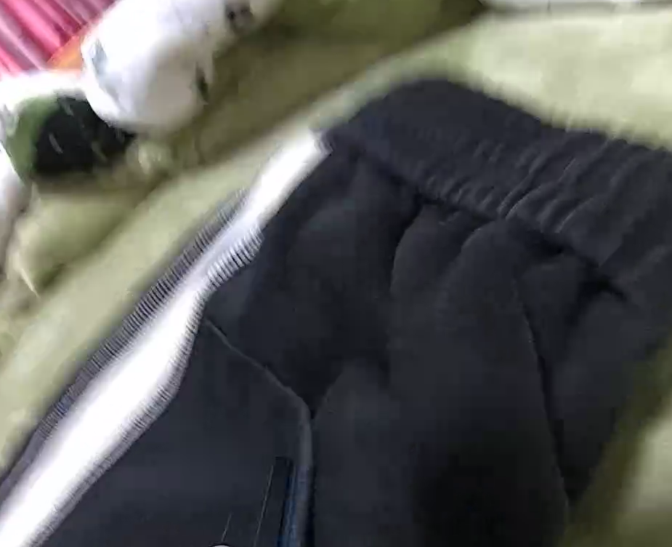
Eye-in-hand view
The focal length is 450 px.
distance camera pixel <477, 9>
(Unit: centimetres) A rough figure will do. 36 centimetres
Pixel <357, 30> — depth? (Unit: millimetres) 363 millimetres
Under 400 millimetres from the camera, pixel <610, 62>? Yes
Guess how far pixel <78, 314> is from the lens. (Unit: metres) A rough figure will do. 0.37 metres
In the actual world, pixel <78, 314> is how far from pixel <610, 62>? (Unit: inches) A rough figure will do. 18 inches
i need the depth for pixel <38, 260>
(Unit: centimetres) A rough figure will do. 45 centimetres
